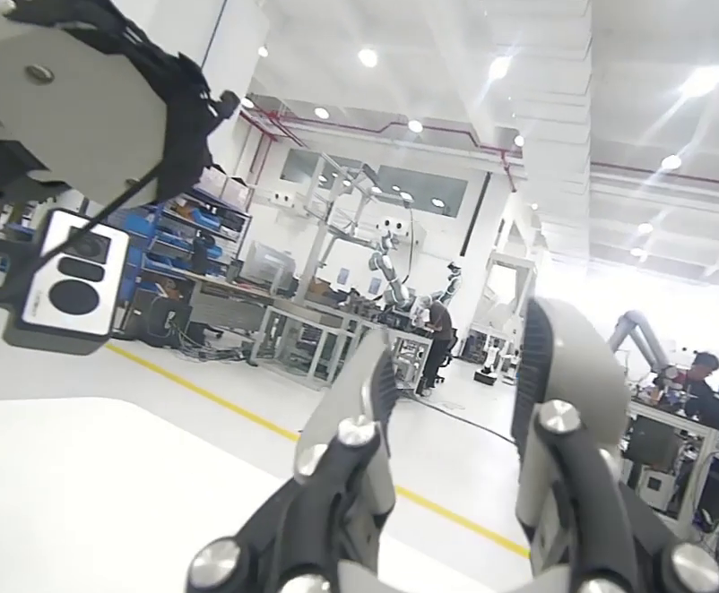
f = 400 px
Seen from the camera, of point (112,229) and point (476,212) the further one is point (476,212).
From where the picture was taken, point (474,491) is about 2.50 m away.
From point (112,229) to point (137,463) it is 0.49 m.
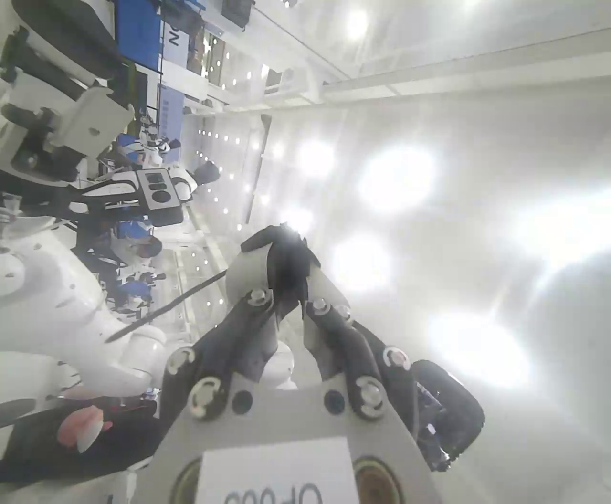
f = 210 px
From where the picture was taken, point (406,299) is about 4.55 m away.
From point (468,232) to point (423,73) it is 3.24 m.
